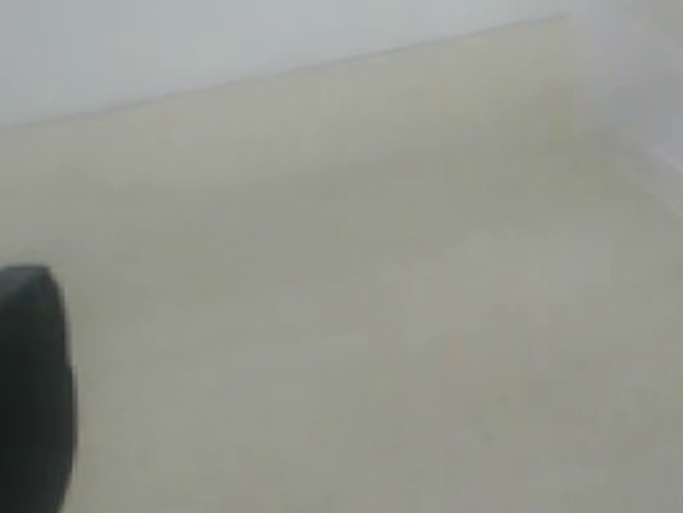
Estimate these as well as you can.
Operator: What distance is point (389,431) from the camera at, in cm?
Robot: ~43.7 cm
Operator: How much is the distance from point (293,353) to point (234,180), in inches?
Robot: ~5.5 in
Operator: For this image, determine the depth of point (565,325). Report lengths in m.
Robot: ~0.467 m
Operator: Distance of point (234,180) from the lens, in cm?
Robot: ~59.8 cm
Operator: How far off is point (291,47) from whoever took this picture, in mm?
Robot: ~671 mm
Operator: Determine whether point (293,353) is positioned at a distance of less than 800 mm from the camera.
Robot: Yes
